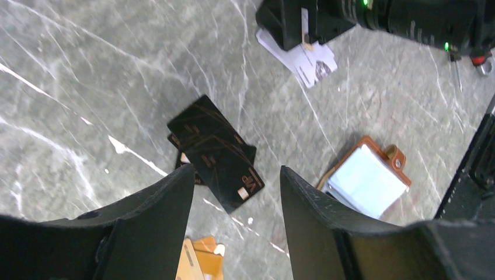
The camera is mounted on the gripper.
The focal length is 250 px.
estimated width of the black card @ (229,175)	5.4 centimeters
physical length of the black card @ (229,175)	8.3 centimeters
direct distance the brown leather cover @ (392,157)–the black card @ (229,175)	20.1 centimeters
